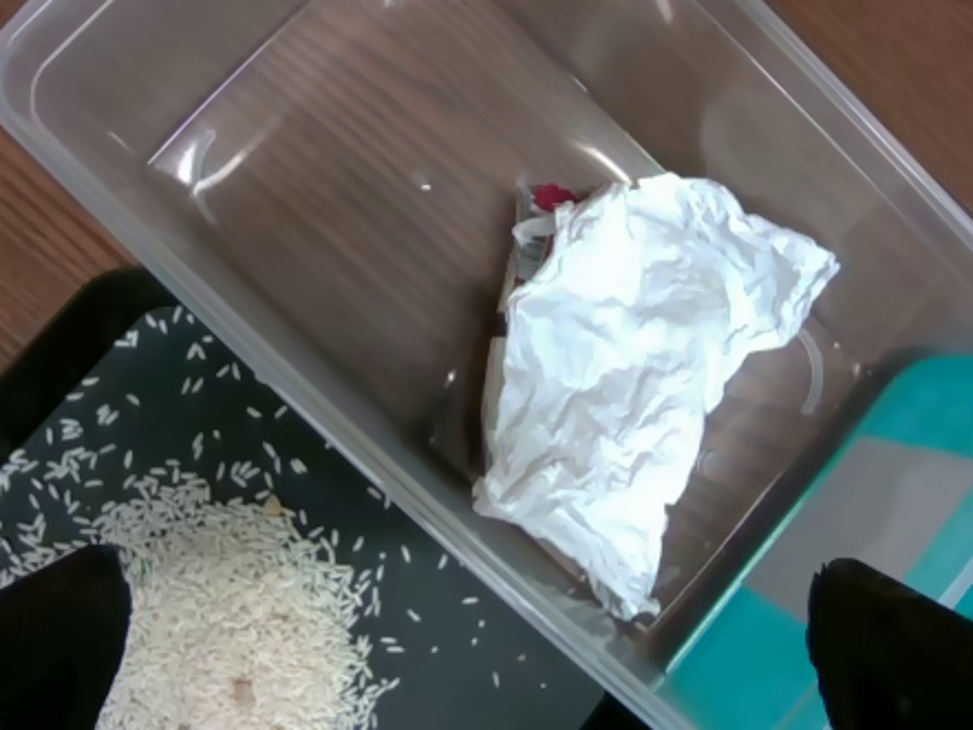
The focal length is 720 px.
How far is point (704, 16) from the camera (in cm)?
23.8
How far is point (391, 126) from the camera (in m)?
0.305
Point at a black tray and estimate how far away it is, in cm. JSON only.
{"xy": [38, 444], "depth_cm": 27.6}
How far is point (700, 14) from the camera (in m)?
0.238
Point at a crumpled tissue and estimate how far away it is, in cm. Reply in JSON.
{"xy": [634, 367], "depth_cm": 25.9}
